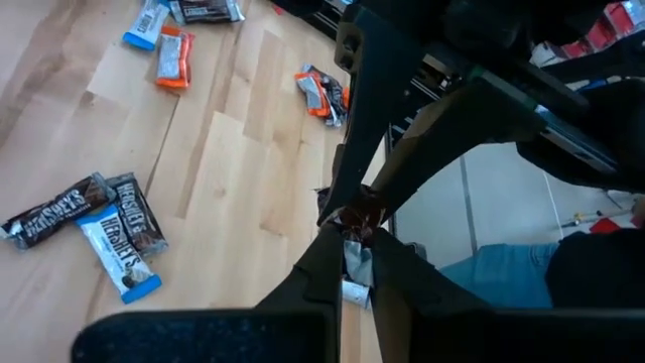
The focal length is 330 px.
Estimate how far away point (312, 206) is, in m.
0.470
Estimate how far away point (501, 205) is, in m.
2.728
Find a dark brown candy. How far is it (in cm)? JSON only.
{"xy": [36, 223], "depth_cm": 27.0}
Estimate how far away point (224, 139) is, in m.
0.421
